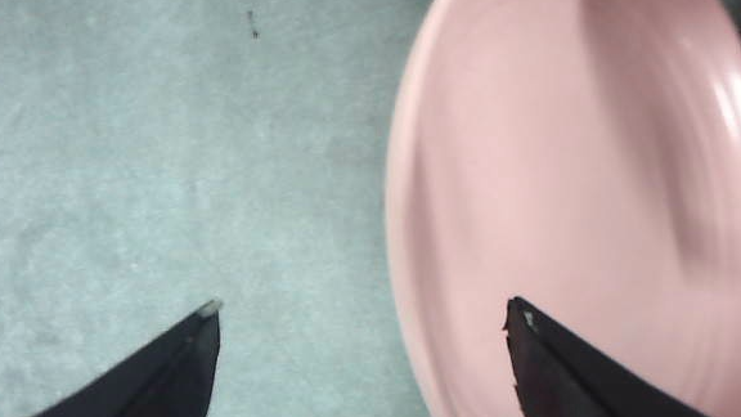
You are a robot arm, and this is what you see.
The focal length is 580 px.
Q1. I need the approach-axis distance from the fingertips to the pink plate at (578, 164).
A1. Approximately 4.7 in.

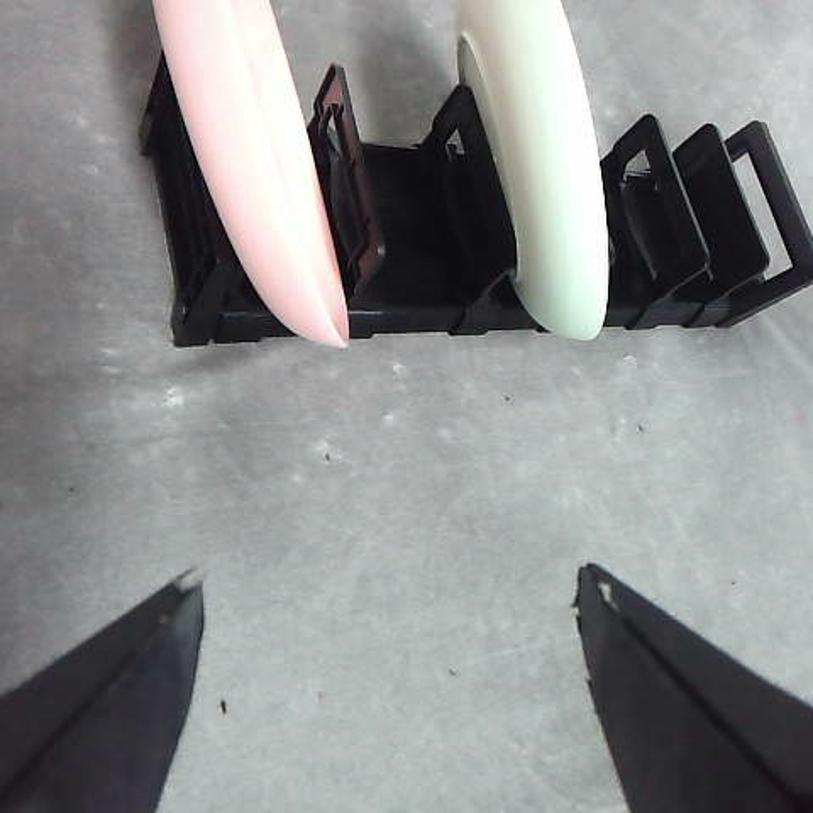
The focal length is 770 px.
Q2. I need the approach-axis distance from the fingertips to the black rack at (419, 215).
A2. Approximately 14.4 in.

